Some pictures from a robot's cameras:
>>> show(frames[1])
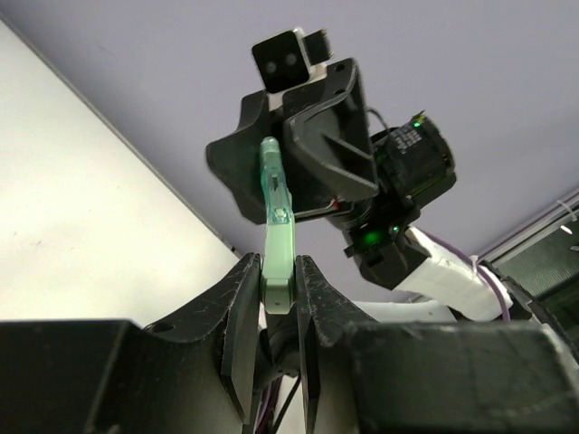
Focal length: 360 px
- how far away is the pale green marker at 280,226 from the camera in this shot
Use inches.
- 6.1 inches.
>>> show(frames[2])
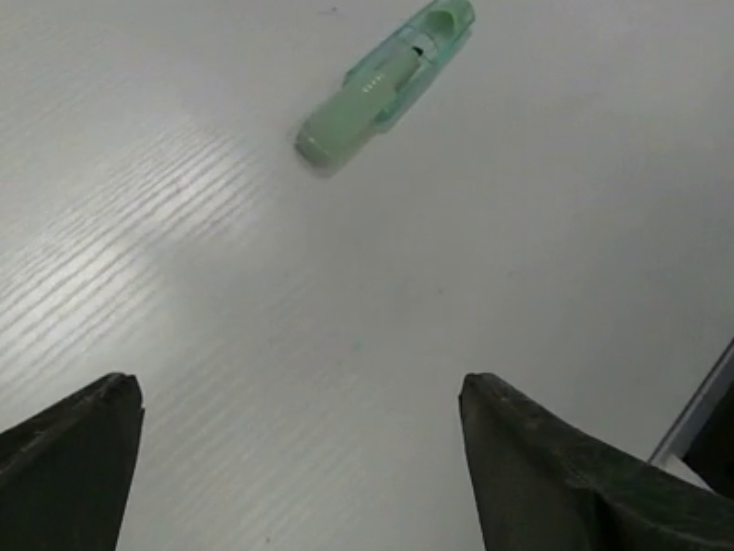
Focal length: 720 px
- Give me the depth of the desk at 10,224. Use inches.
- 10.3 inches.
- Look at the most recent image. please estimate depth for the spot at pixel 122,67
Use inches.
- 11.8 inches.
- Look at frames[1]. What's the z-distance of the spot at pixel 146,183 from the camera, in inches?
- 23.5 inches.
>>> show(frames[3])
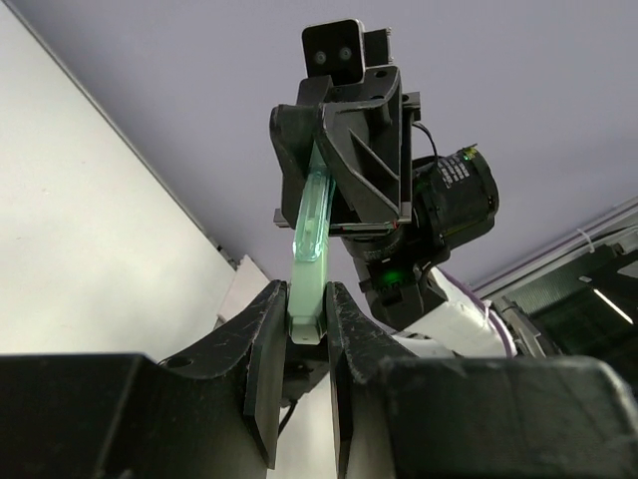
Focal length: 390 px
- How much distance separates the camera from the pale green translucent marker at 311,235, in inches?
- 5.8 inches.
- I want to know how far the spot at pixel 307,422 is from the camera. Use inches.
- 23.0 inches.
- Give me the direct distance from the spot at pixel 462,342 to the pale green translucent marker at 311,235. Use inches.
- 13.1 inches.
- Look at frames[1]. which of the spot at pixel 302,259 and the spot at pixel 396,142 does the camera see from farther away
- The spot at pixel 396,142.
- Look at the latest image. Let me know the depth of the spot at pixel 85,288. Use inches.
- 14.7 inches.
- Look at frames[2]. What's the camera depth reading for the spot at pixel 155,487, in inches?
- 9.6 inches.
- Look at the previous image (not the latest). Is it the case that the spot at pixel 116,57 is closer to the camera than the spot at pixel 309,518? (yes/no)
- No.
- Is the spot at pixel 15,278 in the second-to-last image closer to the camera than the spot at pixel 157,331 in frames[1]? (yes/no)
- No.
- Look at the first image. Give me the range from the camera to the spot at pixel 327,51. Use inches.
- 11.0 inches.
